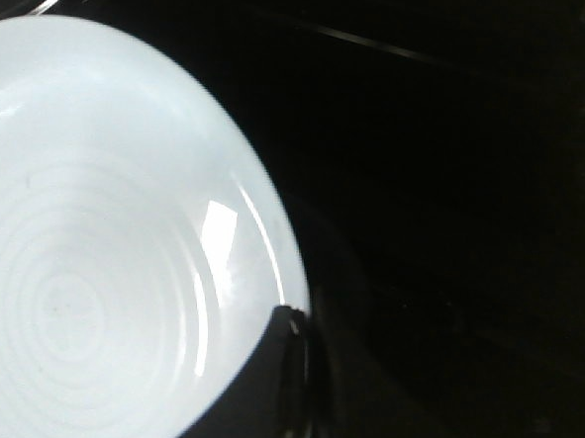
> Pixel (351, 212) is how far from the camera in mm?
Roughly 198 mm.
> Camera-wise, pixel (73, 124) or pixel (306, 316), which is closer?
Pixel (306, 316), it seems.
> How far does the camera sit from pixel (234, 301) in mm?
Approximately 131 mm.
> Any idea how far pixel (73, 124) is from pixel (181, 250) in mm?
Looks like 48 mm.
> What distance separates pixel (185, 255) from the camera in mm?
Somewhere near 135 mm.
